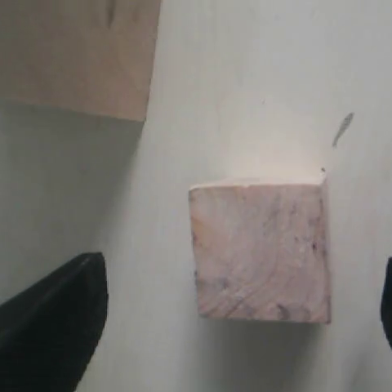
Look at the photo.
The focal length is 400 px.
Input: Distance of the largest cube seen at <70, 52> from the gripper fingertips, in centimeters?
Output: 8 centimeters
